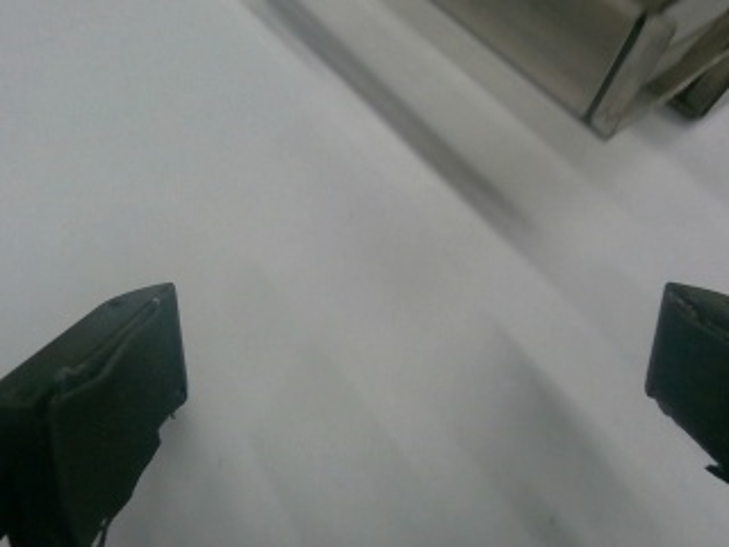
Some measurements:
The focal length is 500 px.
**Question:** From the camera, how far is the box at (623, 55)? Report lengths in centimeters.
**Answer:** 10.1 cm

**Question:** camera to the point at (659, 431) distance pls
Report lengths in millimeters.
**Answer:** 126 mm

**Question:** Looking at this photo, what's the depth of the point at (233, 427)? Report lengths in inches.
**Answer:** 4.8 in

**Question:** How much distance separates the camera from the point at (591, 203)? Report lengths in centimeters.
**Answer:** 15.3 cm

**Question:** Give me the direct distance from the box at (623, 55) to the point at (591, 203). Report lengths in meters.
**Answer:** 0.060 m

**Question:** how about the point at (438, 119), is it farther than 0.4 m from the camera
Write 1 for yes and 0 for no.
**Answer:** 0

